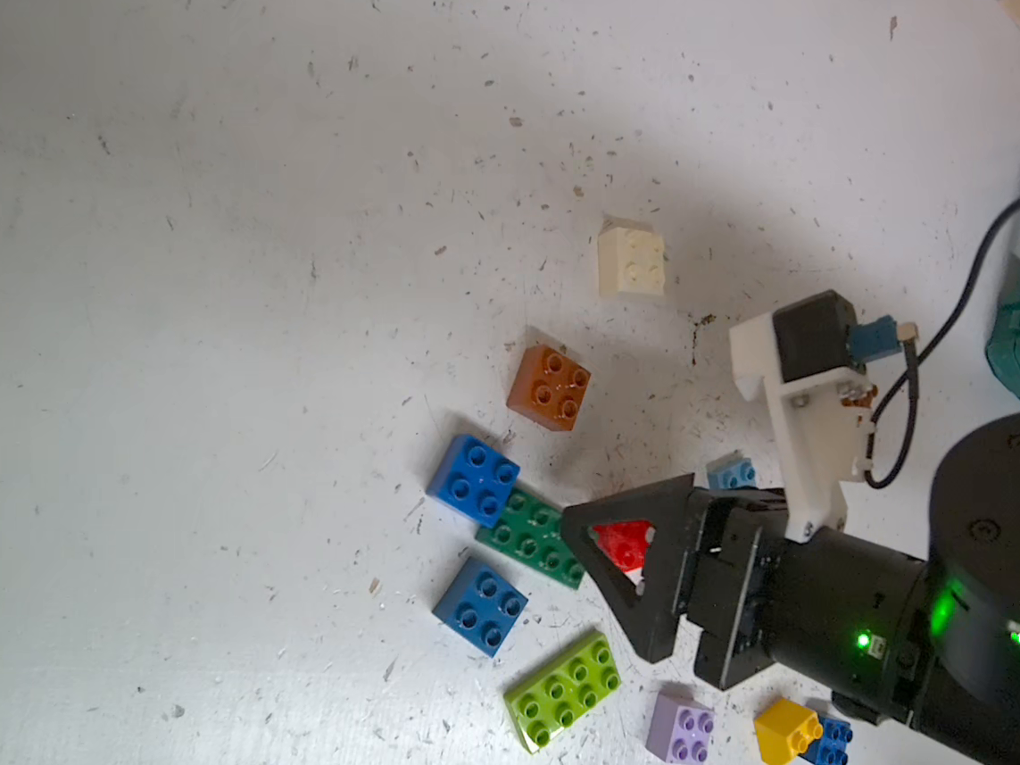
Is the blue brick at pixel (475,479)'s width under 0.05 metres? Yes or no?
Yes.
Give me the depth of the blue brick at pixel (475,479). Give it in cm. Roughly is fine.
28 centimetres.
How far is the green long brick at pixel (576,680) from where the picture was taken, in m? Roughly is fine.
0.32 metres.
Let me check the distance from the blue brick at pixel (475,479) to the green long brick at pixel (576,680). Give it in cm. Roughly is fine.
12 centimetres.
